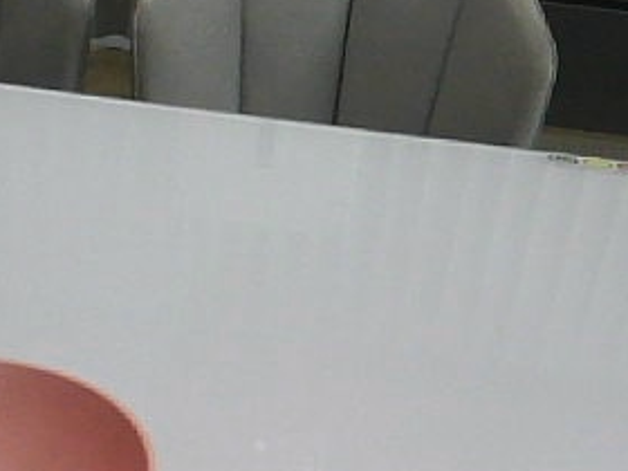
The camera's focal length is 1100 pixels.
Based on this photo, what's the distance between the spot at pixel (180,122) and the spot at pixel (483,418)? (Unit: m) 0.442 meters
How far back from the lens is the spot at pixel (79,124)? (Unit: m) 0.840 meters
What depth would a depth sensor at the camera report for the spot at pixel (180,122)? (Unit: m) 0.876 meters
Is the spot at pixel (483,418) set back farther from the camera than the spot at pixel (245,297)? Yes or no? no
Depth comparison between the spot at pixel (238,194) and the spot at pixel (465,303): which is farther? the spot at pixel (238,194)
